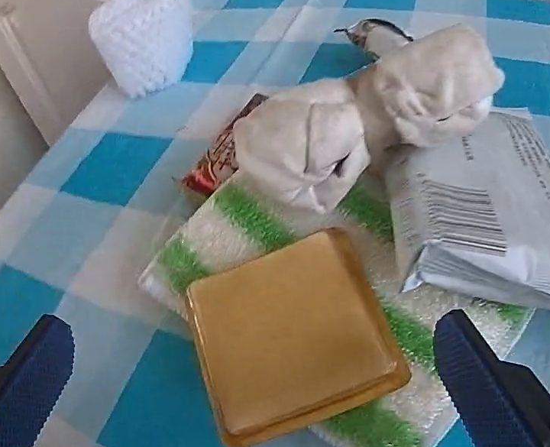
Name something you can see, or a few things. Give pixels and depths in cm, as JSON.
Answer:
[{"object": "red snack packet", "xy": [217, 158], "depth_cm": 22.3}, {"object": "green-and-white striped cloth", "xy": [224, 234], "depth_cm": 17.8}, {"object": "silver wrapper", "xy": [492, 219], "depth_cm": 14.0}, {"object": "knotted off-white rag", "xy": [370, 112], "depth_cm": 15.2}, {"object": "flat yellow square block", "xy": [293, 338], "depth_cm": 14.5}]

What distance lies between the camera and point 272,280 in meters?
0.156

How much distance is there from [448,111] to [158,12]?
0.666 ft

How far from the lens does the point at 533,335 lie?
0.156 meters

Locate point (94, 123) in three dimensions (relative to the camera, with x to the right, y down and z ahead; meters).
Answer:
(-0.125, -0.068, 0.304)

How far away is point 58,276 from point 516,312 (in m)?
0.207

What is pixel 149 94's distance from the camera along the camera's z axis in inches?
12.25

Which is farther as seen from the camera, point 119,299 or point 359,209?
point 119,299

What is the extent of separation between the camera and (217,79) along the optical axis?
306 millimetres

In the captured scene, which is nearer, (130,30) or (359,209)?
(359,209)

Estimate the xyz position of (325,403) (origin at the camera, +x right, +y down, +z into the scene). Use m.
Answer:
(0.015, 0.053, 0.132)

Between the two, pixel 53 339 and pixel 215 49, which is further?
pixel 215 49

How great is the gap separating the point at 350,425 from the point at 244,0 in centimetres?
36.3

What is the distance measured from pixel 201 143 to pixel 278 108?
11.7 centimetres

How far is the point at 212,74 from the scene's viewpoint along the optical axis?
0.310 m

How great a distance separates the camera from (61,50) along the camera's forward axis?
0.550m

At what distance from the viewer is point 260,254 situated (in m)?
0.170

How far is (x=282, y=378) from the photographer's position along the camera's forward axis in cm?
13.9
